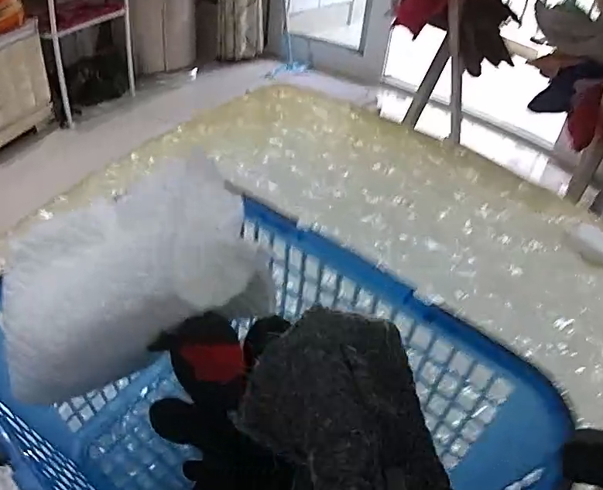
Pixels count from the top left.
far object point (x=463, y=324) vs point (x=236, y=92): point (x=236, y=92)
point (x=458, y=260) depth: 425mm
depth of point (x=344, y=254): 225mm
point (x=193, y=361) depth estimate: 153mm
